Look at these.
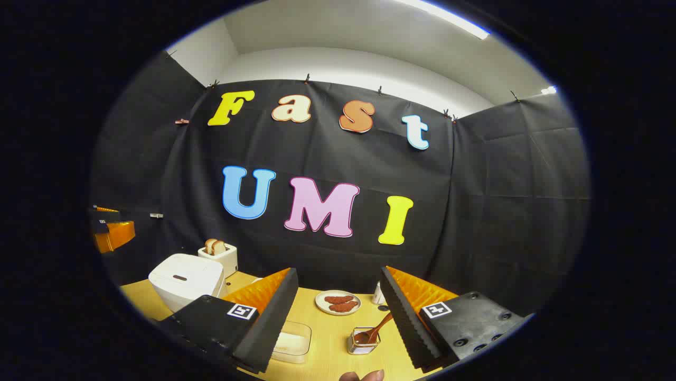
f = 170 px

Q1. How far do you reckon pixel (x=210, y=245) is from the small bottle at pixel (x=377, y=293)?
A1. 0.808 m

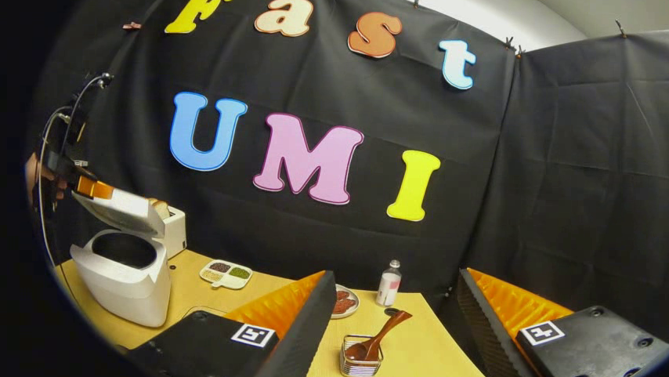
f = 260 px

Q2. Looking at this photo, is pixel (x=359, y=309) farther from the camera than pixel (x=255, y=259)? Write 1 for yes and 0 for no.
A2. 0

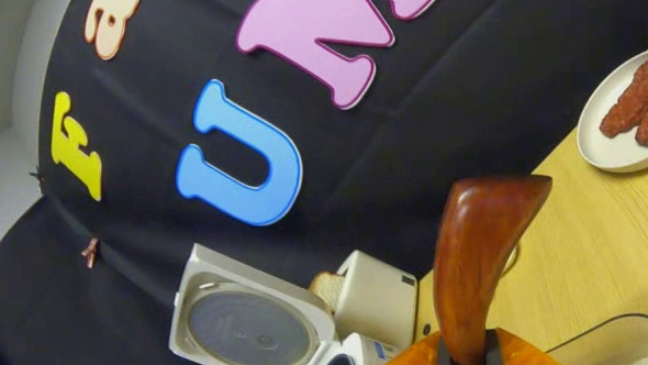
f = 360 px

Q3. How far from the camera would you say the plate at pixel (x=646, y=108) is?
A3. 0.283 m

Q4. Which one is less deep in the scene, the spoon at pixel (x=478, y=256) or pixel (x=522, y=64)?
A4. the spoon at pixel (x=478, y=256)

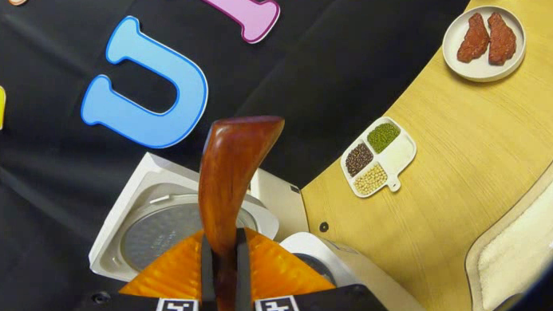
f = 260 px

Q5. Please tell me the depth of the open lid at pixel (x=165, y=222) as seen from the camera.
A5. 0.296 m

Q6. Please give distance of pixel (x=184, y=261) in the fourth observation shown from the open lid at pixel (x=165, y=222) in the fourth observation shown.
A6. 0.220 m

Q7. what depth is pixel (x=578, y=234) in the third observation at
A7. 0.333 m

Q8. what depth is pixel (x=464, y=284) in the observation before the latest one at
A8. 0.094 m

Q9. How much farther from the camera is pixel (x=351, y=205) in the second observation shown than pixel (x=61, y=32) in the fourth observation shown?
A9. 0.528 m

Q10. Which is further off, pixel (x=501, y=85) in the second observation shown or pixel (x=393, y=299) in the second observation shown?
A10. pixel (x=501, y=85) in the second observation shown

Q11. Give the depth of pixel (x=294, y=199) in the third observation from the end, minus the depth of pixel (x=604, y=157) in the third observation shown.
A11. 0.584 m

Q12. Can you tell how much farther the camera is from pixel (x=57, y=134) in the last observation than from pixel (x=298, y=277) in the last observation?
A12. 0.449 m

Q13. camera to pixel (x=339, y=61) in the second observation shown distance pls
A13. 0.865 m

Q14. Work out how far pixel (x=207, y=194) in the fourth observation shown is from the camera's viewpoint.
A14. 0.105 m

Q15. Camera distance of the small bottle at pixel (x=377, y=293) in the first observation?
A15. 0.619 m

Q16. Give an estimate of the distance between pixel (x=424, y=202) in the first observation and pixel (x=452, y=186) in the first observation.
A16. 0.277 m

